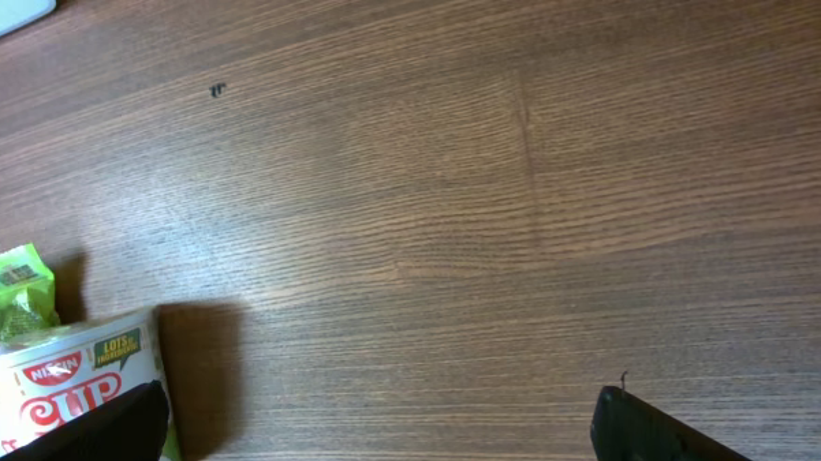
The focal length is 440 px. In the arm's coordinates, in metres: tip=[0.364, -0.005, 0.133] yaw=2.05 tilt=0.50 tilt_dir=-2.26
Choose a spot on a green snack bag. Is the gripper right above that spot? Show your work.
Green snack bag: at (3, 291)
Where the gripper would land: (438, 317)
Error right in the image: about -0.275 m
Error up in the image: about 0.010 m
Image right, in the arm's axes = (cos(yaw), sin(yaw)) = (cos(2.05), sin(2.05)) = (-0.461, 0.887)
Image up, in the arm's axes = (-sin(yaw), cos(yaw)) = (-0.887, -0.461)
Move = error right * image right + error up * image up = -0.275 * (-0.461, 0.887) + 0.010 * (-0.887, -0.461) = (0.118, -0.249) m
Goal = tip + move = (0.364, -0.005) + (0.118, -0.249) = (0.482, -0.254) m
Distance to move = sqrt(0.118^2 + (-0.249)^2) = 0.276 m
Lined up (within 0.02 m)? 0.276 >= 0.02, so no
